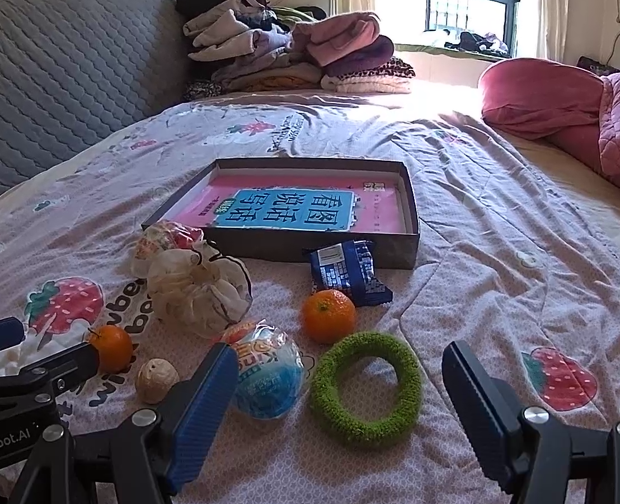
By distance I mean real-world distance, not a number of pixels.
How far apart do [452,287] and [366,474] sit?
0.612ft

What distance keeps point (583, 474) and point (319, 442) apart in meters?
0.158

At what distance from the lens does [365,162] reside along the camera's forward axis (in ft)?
1.663

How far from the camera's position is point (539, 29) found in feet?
6.368

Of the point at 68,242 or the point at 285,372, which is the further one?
the point at 68,242

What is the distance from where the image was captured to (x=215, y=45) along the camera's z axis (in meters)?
1.253

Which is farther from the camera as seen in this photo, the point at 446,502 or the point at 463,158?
the point at 463,158

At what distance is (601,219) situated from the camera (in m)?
0.406

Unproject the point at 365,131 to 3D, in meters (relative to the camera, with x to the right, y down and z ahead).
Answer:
(0.119, -0.266, 0.718)

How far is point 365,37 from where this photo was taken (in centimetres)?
114.7

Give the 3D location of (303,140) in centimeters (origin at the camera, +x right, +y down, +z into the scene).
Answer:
(-1.6, -22.8, 67.9)

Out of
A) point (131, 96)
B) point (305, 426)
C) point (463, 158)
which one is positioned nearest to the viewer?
point (305, 426)

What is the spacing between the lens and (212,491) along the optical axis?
15.3 cm

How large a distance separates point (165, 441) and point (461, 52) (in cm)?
320.0

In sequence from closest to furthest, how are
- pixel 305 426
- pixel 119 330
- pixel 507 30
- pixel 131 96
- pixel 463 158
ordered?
pixel 305 426 < pixel 119 330 < pixel 463 158 < pixel 131 96 < pixel 507 30

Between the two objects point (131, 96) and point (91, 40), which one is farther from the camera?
point (131, 96)

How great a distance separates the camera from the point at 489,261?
321mm

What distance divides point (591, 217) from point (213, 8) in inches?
63.37

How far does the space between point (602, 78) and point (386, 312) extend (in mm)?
1018

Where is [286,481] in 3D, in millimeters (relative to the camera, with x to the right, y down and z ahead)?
(-16, 128, 162)

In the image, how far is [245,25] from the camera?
124.7 cm

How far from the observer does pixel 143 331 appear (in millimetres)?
261

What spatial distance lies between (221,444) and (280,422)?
0.040 metres
